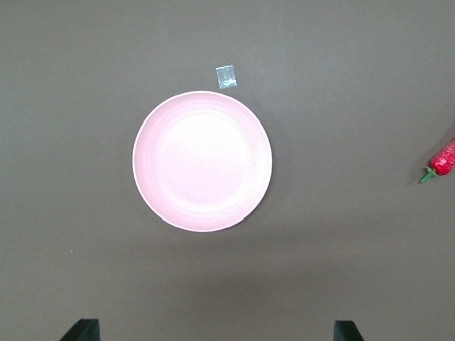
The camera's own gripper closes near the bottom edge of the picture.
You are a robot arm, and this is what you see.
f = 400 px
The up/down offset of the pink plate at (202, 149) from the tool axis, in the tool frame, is 3 inches up.
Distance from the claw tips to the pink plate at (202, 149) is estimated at 16 inches.
